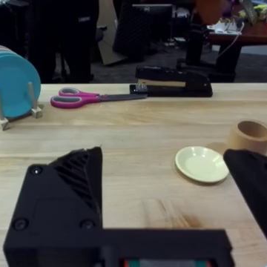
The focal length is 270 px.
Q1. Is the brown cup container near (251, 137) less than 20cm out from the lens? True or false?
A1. False.

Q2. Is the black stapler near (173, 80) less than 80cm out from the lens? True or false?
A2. True.

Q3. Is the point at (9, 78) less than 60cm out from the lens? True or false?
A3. True.

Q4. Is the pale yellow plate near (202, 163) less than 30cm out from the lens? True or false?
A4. False.

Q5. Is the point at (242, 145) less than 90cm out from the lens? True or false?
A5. True.

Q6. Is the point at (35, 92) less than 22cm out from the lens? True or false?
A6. False.

